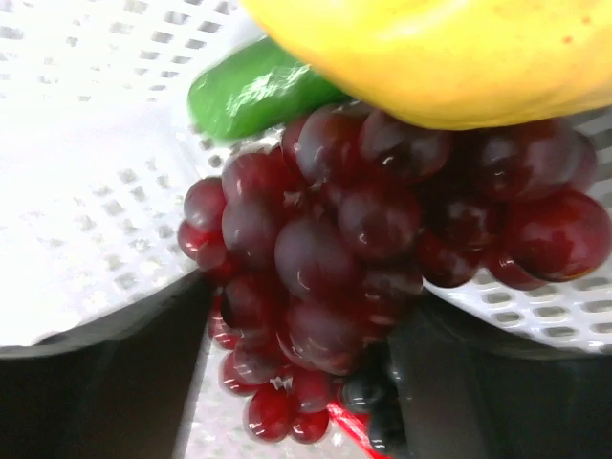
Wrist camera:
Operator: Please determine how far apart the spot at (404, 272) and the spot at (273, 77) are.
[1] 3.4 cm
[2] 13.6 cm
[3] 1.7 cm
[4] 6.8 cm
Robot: 4
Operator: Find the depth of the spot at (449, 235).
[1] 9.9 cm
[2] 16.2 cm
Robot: 1
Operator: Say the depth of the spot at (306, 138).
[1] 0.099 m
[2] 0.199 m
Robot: 1
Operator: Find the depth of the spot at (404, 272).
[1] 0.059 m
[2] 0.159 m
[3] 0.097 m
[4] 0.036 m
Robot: 3
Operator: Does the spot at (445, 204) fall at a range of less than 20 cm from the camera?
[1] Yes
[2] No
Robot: 1
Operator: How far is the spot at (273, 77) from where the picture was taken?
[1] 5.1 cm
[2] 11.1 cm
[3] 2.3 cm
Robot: 2
